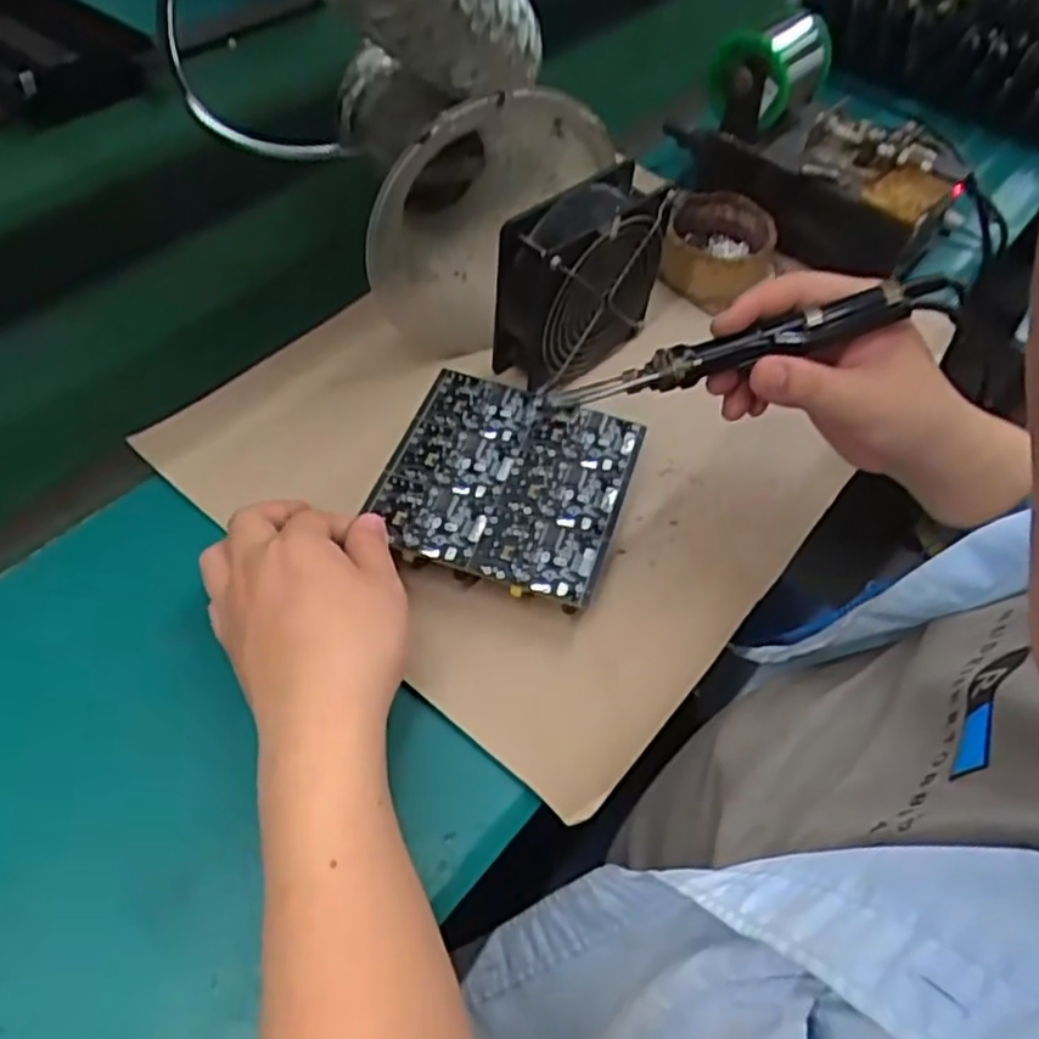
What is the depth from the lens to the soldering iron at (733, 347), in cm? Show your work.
Edge pixels: (546, 402), (961, 287)
Physical span across the line of sight ≈ 21.7 cm
Span in pixels = √((961 − 546)² + (402 − 287)²) = 431 px
Focal length ≈ 840 px
Depth = focal length × physical span / span in pixels = 840 × 21.7 / 431 = 42.3 cm
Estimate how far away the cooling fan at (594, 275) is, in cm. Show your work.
Edge pixels: (597, 174), (552, 389)
Physical span across the line of sight ≈ 14.5 cm
Span in pixels = √((597 − 552)² + (389 − 174)²) = 220 px
Depth = focal length × physical span / span in pixels = 840 × 14.5 / 220 = 55.4 cm
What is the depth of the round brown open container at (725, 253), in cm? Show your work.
Edge pixels: (712, 192), (712, 315)
Physical span across the line of sight ≈ 9.5 cm
Span in pixels = 315 − 192 = 123 px
Depth = focal length × physical span / span in pixels = 840 × 9.5 / 123 = 64.9 cm
